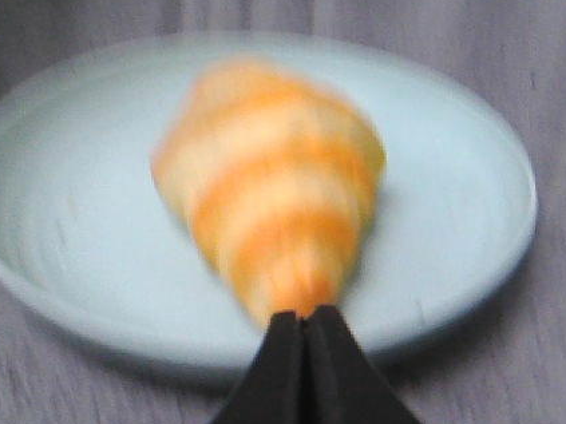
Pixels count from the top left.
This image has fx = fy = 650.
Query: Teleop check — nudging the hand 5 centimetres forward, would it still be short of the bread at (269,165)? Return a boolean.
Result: True
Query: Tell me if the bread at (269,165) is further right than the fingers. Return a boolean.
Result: False
